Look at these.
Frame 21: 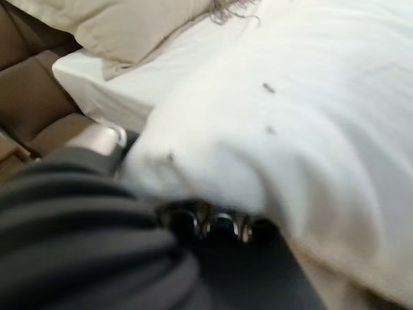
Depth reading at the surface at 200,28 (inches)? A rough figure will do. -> 29 inches
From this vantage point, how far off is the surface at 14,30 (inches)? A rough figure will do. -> 23 inches
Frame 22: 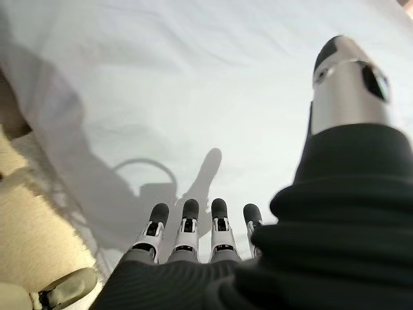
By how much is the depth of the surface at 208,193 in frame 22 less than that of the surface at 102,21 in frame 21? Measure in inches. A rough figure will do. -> 14 inches
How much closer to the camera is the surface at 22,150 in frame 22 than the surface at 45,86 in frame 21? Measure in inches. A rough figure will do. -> 16 inches
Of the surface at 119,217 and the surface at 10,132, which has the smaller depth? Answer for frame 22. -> The surface at 119,217
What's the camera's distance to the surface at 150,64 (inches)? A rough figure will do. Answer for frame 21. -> 22 inches
